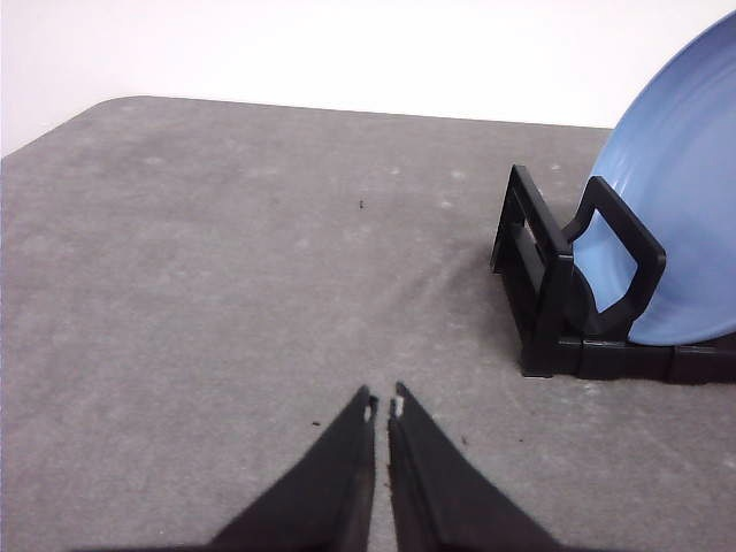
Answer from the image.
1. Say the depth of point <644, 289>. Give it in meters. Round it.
0.27
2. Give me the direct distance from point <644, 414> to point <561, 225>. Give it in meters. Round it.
0.21
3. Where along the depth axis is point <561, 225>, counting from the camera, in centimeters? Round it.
46
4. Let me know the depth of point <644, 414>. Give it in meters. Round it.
0.28
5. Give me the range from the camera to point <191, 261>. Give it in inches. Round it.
15
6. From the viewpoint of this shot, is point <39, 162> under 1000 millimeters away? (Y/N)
Y.
